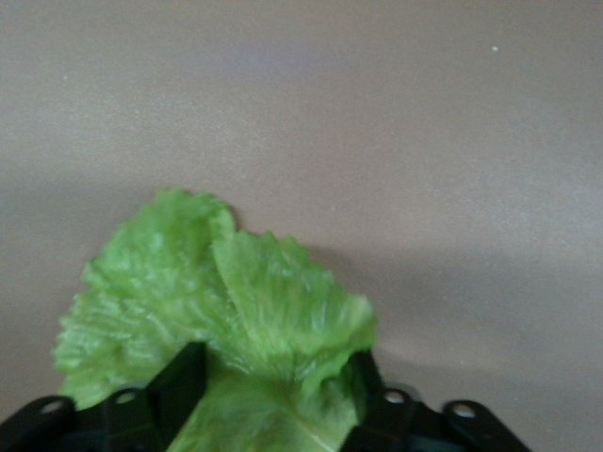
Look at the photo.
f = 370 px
In the actual world, the point at <513, 95> is how far from the point at <57, 86>? In m, please.
0.185 metres
I want to know how far the point at <445, 60> is from the camera. In m, please.
0.145 metres
Give me the depth of the point at <310, 190>. In m, please.
0.149 metres
How far is the point at <220, 193> from the point at <250, 362>? In m, please.
0.067 metres
Depth reading at the point at <250, 362>? In m, please.
0.137 metres
What's the distance between the point at <445, 60> and the point at <310, 190>? In m, please.
0.075 metres
What's the distance to the point at <220, 193> from the camera position? In m, please.
0.149 metres
